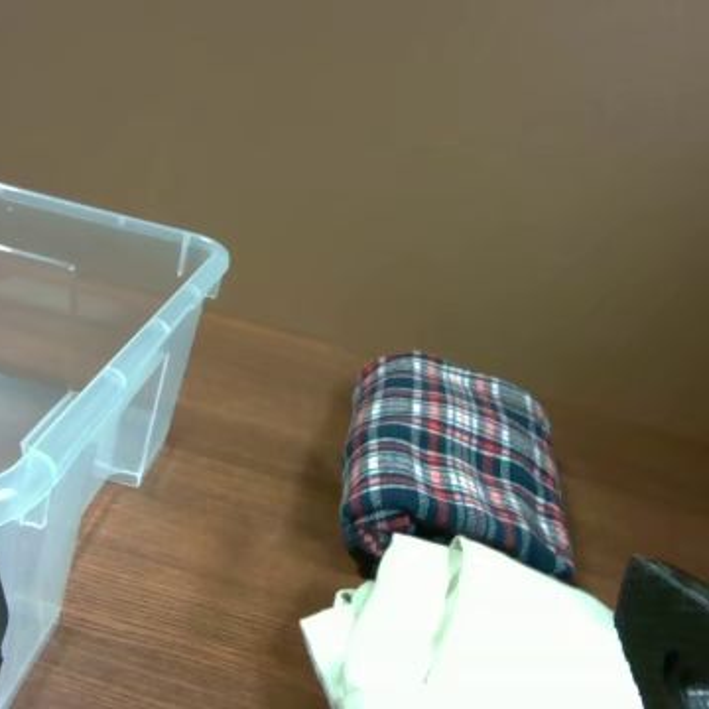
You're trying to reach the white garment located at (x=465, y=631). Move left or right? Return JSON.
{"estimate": "right"}

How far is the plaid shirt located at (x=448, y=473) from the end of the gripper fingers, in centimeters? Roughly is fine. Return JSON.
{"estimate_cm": 30}

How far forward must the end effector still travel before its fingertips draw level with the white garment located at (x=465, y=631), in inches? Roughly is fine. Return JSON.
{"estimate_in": 5}

